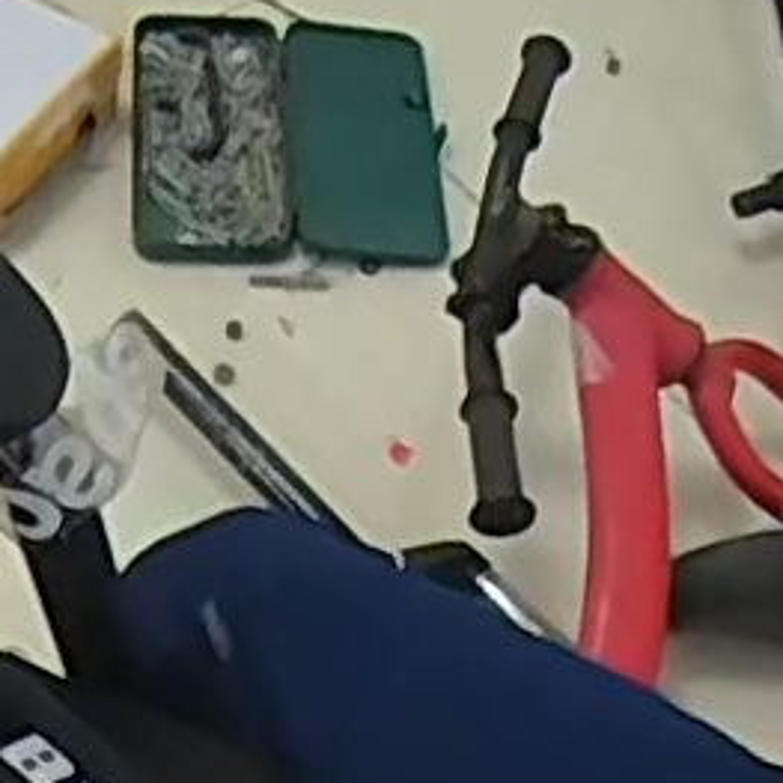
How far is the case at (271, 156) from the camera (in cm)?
134.4
